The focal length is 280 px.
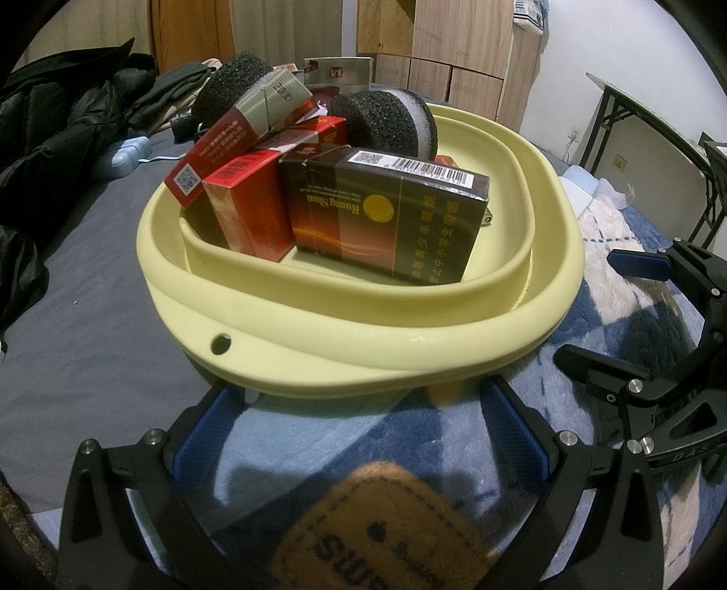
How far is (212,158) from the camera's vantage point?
0.111 m

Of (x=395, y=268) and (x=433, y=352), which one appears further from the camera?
(x=395, y=268)

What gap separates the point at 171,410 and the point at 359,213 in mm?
125

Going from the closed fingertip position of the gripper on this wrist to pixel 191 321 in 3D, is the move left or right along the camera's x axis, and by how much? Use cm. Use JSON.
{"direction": "left", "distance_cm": 5.7}

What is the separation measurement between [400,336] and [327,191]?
76mm

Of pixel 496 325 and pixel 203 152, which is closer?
pixel 496 325

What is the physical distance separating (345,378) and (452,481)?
0.198 feet

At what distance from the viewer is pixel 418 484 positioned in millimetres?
86

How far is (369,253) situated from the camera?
5.32 inches

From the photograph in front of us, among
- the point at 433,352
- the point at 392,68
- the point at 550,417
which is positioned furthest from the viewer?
the point at 392,68

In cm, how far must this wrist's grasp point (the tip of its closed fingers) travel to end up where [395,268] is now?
5.4

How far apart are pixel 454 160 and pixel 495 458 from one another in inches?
8.89

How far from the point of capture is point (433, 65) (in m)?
1.277

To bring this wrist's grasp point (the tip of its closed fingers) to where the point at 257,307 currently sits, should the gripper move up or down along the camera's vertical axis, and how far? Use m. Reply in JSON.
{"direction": "up", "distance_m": 0.033}

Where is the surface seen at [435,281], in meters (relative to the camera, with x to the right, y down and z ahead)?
(0.036, -0.009, 0.132)

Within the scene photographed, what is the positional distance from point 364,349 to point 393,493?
0.057m

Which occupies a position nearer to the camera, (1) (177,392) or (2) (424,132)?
(1) (177,392)

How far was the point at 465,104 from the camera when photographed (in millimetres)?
1329

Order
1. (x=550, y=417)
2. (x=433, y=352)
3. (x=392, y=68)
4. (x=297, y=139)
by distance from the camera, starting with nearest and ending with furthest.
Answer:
(x=433, y=352) < (x=550, y=417) < (x=297, y=139) < (x=392, y=68)

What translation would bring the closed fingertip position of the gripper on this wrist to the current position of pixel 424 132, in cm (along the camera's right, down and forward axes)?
(3.9, -13.7, 1.6)

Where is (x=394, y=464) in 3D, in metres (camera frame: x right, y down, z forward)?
(0.012, 0.059, 0.090)

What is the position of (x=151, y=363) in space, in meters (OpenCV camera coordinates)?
(-0.107, 0.032, 0.113)

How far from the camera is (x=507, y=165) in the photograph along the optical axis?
18.0 centimetres

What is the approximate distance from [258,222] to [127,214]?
0.195 m

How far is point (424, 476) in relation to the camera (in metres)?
0.087

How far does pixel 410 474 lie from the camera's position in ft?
0.289

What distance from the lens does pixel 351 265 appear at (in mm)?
146
